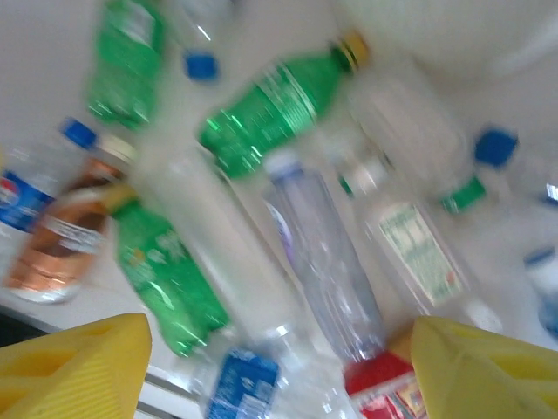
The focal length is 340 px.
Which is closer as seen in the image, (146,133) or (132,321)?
(132,321)

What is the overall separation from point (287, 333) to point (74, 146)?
10.56 inches

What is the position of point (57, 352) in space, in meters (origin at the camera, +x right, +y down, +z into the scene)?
(-0.046, 0.030, 0.071)

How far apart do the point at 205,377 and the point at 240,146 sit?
19.4 centimetres

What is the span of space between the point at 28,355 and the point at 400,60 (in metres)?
0.28

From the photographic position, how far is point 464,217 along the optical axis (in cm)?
27.4

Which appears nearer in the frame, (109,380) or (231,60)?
(109,380)

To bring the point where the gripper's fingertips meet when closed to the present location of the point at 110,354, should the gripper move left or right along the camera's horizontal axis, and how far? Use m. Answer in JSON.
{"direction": "left", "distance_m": 0.037}

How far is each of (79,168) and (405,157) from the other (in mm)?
297

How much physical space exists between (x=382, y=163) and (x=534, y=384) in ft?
0.77

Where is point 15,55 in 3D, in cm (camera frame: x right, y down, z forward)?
(-28.9, -17.0, 37.5)

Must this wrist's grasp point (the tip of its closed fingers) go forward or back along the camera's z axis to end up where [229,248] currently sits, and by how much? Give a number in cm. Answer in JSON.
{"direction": "forward", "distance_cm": 18.4}

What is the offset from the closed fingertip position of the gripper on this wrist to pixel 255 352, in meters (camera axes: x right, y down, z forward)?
(-0.020, 0.091, 0.204)

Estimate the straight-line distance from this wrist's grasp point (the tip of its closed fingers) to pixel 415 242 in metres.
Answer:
0.19

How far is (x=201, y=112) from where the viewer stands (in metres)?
0.34

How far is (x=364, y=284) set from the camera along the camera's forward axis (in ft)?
0.92

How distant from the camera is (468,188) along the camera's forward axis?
0.27 metres

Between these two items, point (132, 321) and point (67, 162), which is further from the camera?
point (67, 162)

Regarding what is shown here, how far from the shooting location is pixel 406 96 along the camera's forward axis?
0.26 m

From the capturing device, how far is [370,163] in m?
0.28

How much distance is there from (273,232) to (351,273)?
0.09 meters

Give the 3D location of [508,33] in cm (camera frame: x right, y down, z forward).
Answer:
(14.4, -10.9, 21.1)

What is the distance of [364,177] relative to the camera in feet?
0.92

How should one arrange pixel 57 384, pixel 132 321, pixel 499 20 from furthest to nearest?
pixel 499 20
pixel 132 321
pixel 57 384

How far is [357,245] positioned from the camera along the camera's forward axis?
32.3 cm

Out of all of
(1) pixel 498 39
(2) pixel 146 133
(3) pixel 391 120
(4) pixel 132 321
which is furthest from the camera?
(2) pixel 146 133

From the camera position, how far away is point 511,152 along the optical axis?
268mm
